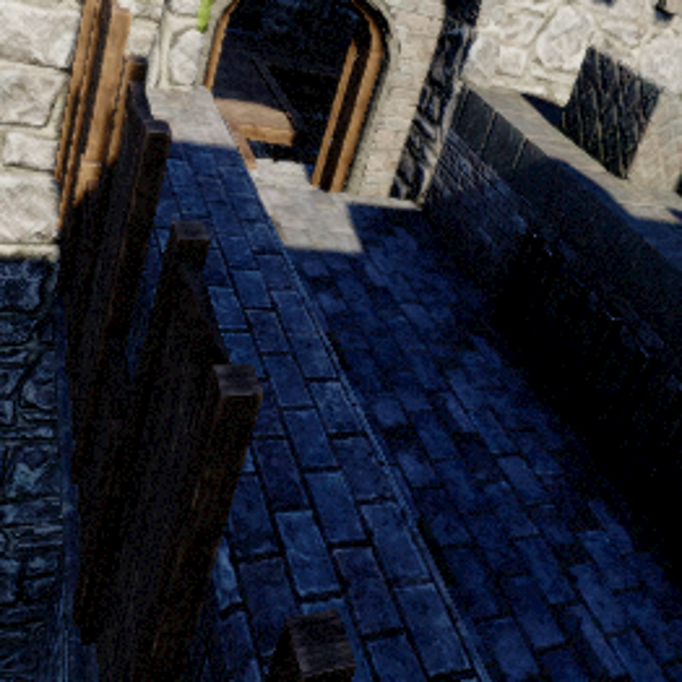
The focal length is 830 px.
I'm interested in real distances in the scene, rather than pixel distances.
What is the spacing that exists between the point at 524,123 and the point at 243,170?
3.02 m

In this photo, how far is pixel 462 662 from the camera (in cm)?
365

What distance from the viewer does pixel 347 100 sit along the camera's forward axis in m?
10.2

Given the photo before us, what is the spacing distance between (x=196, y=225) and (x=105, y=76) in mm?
3001

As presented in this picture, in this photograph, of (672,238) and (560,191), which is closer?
(672,238)

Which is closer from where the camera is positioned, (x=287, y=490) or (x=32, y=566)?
(x=287, y=490)

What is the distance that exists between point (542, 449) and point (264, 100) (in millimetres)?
8556

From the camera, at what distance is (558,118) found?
349 inches

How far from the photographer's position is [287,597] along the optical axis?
3.75 metres

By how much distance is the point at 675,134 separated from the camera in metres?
7.27

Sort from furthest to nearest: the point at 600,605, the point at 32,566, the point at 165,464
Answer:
the point at 32,566
the point at 600,605
the point at 165,464

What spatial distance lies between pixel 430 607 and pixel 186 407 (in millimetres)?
1407

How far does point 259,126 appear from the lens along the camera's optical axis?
1215 cm

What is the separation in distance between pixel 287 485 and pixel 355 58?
7.03 meters

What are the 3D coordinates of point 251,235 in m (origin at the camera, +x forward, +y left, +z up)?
(6.21, 0.60, 0.80)

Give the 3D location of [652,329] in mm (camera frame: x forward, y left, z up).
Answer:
(6314, -2448, 87)

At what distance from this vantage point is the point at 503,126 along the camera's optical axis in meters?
8.30

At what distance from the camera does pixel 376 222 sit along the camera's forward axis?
9.46 m

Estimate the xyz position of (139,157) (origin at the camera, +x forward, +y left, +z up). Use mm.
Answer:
(4343, 965, 944)

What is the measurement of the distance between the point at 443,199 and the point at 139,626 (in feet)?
21.7

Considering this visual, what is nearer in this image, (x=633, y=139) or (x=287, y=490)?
(x=287, y=490)

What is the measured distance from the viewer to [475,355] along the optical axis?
759 centimetres

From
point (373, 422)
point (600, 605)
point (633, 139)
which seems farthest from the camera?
point (633, 139)
